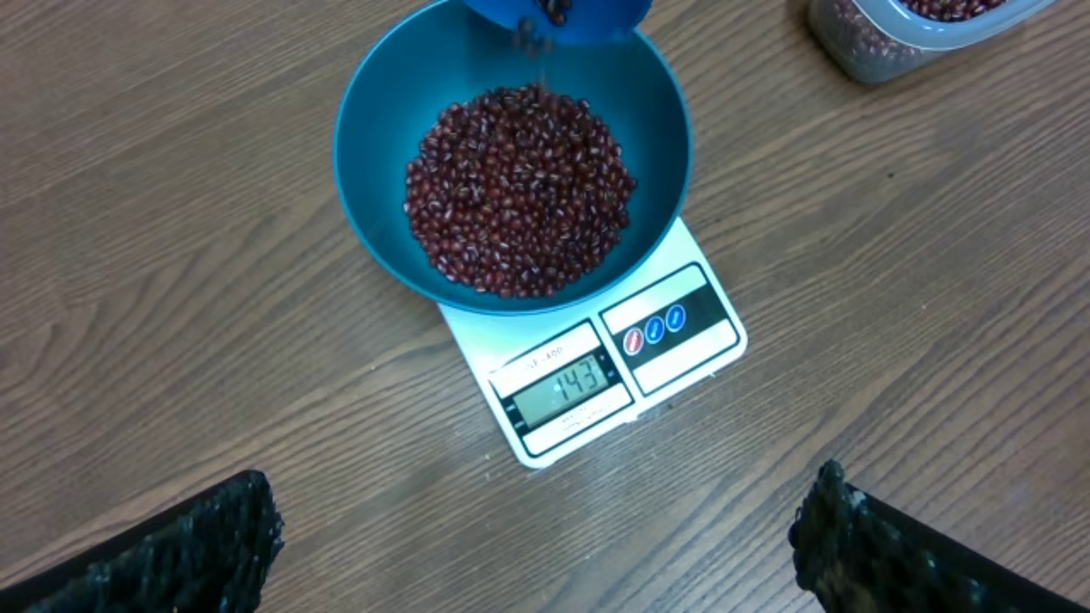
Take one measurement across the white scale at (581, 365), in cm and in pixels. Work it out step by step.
Actual size: about 15.2 cm
Opposite edges: (484, 391), (714, 276)
Size in pixels = sqrt((714 - 484)^2 + (391 - 276)^2) = 257 px
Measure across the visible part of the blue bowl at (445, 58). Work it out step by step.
Actual size: about 16.6 cm
Opposite edges: (336, 133), (683, 195)
Size in pixels = sqrt((683 - 336)^2 + (195 - 133)^2) = 352 px
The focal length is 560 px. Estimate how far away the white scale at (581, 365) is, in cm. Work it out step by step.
Distance = focal length * actual size / size in pixels = 560 * 15.2 / 257 = 33.1 cm
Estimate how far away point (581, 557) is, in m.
0.315
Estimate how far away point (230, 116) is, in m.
0.374
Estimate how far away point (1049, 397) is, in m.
0.335
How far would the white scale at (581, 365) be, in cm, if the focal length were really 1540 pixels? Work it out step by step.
Distance = focal length * actual size / size in pixels = 1540 * 15.2 / 257 = 91.1 cm
